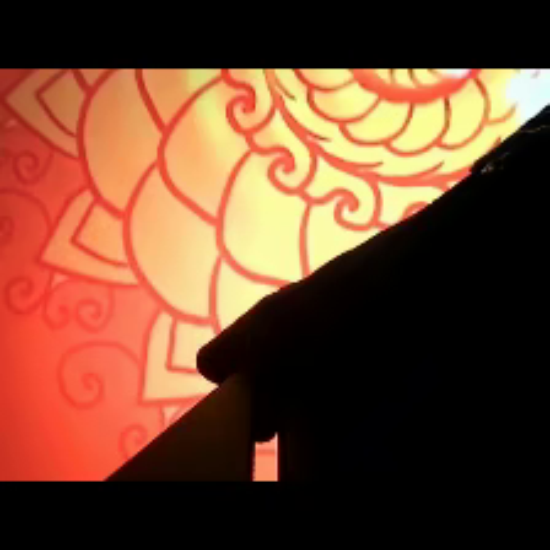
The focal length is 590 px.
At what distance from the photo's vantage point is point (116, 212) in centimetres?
35.6

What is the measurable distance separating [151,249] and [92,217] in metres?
0.040

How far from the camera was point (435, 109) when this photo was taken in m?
0.322

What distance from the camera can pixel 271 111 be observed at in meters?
0.347

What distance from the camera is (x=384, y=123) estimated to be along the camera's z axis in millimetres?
329

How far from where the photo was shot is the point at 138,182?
0.355m

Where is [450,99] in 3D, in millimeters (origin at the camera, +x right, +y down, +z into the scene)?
(105, -101, 320)

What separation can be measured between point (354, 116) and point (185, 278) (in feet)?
0.443

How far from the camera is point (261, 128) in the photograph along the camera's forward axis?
347 millimetres

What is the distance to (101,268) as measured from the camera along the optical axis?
356mm

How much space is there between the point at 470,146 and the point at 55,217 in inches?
9.45

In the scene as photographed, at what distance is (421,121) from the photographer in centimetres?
32.4

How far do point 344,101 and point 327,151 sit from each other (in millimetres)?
30

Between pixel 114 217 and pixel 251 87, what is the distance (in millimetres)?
113

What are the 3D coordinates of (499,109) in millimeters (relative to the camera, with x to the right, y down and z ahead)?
(129, -93, 312)

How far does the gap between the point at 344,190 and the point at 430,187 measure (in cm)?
4.6

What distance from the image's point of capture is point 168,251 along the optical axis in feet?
1.160

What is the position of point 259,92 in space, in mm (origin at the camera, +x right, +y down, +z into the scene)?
(2, -114, 349)
